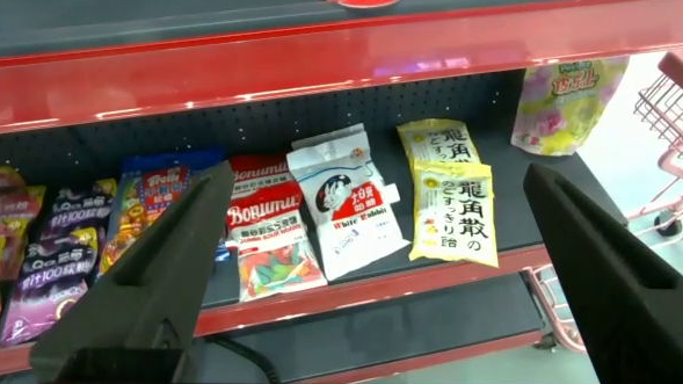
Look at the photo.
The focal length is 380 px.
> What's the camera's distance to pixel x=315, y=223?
About 598 millimetres from the camera.
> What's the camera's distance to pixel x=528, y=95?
About 657 millimetres from the camera.
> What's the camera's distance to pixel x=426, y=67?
About 244 millimetres from the camera.
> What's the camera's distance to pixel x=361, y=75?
About 241 millimetres from the camera.
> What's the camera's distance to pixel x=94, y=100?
About 223 millimetres from the camera.
